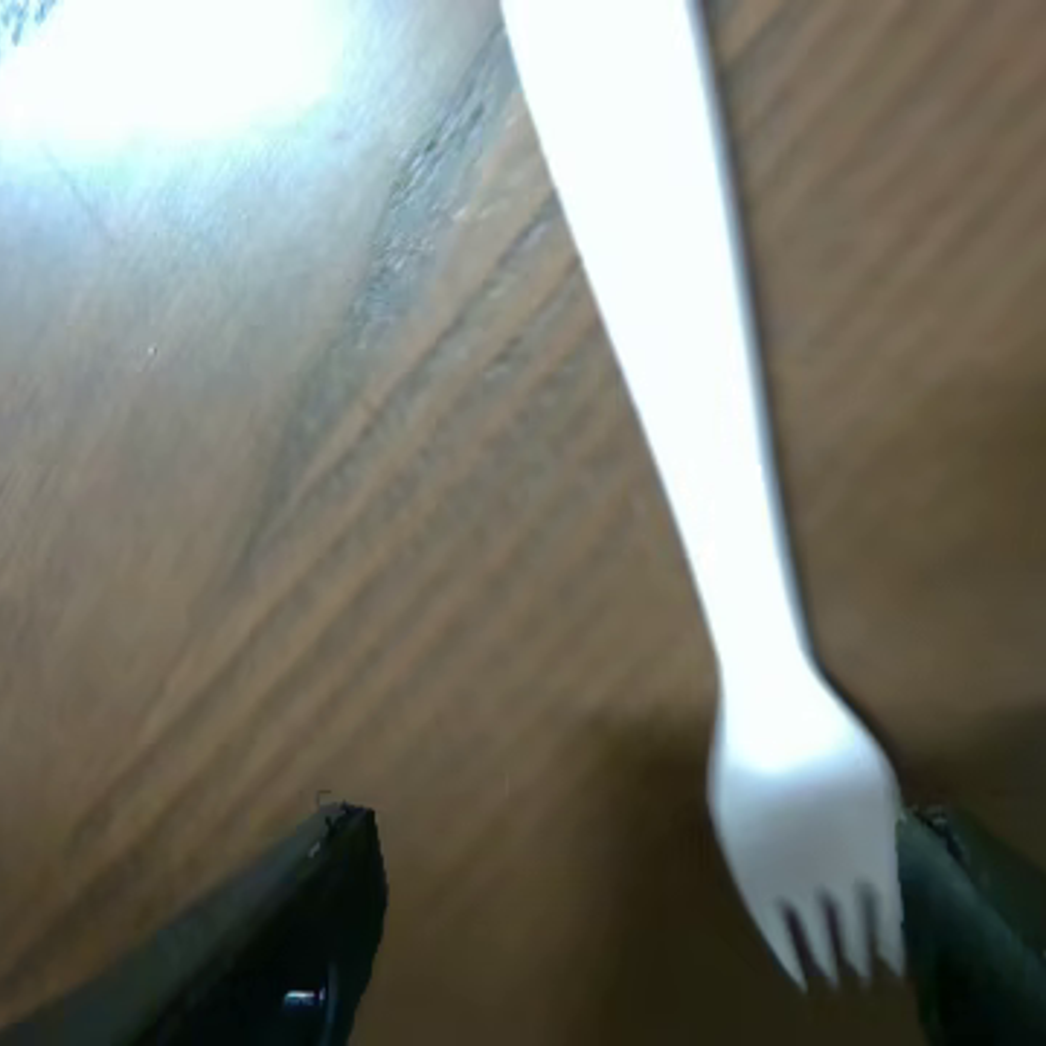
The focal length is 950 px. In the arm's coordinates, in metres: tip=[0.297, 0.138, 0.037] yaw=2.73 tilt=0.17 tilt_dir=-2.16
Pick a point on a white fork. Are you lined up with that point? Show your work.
White fork: pixel (611, 53)
Where the gripper would land: (613, 657)
Offset right in the image ≈ -0.001 m
Offset up in the image ≈ 0.082 m
Image right, in the arm's axes = (cos(yaw), sin(yaw)) = (cos(2.73), sin(2.73)) = (-0.916, 0.400)
Image up, in the arm's axes = (-sin(yaw), cos(yaw)) = (-0.400, -0.916)
Move = offset right · image right + offset up · image up = -0.001 · (-0.916, 0.400) + 0.082 · (-0.400, -0.916) = (-0.032, -0.076) m
Goal = tip + move = (0.297, 0.138) + (-0.032, -0.076) = (0.265, 0.062) m
Distance to move = √((-0.032)² + (-0.076)²) = 0.082 m
Lined up (within 0.02 m)? 0.082 ≥ 0.02, so no
